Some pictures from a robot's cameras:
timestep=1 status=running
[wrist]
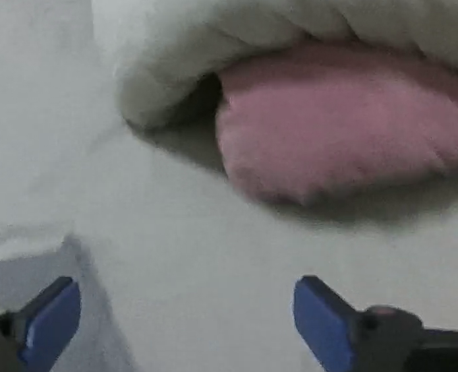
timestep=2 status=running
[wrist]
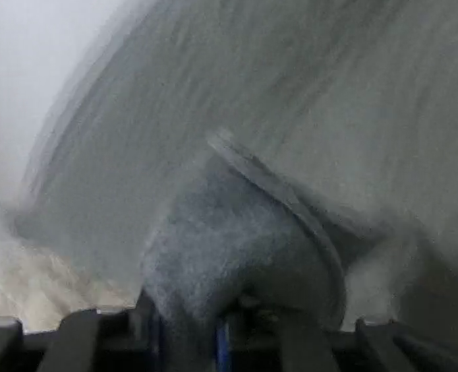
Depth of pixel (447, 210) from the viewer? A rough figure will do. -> Approx. 13 inches
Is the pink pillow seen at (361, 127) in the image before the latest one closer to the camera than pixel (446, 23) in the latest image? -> Yes
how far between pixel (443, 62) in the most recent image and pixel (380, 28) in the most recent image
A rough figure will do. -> Approx. 3 inches
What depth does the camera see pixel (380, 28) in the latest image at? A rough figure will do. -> Approx. 15 inches
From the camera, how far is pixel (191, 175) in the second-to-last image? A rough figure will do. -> Approx. 13 inches
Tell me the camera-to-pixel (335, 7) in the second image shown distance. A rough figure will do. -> Approx. 17 inches
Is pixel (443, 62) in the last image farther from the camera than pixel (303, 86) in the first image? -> Yes
